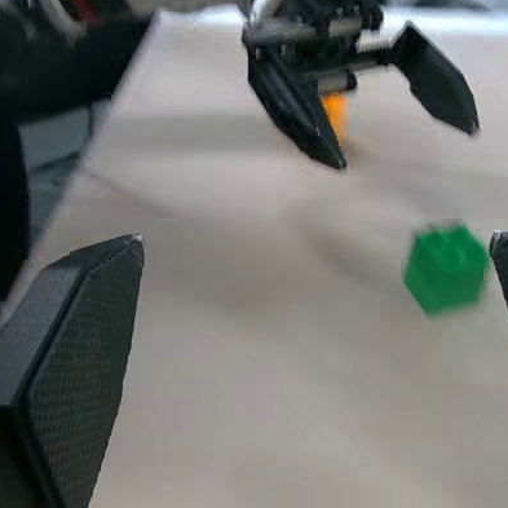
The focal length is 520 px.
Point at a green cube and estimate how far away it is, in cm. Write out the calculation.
Location: (445, 275)
Opposite edges: (435, 228), (456, 307)
Size in the image = √((456 − 435)² + (307 − 228)²) = 82 px
Real size ≈ 4.3 cm
Distance from the camera = focal length × real size ÷ size in the image = 520 × 4.3 ÷ 82 = 27.3 cm
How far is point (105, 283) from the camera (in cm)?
7.9
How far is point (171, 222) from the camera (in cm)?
32.4
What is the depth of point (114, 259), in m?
0.083
